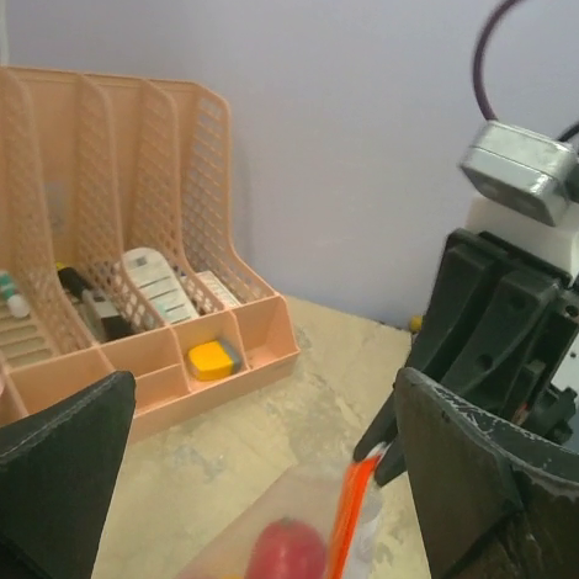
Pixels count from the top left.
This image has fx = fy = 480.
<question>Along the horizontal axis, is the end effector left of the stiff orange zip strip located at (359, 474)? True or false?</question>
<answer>True</answer>
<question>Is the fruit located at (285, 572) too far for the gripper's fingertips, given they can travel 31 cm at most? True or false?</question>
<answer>False</answer>
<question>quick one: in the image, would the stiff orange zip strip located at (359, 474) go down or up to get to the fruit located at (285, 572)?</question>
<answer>down</answer>
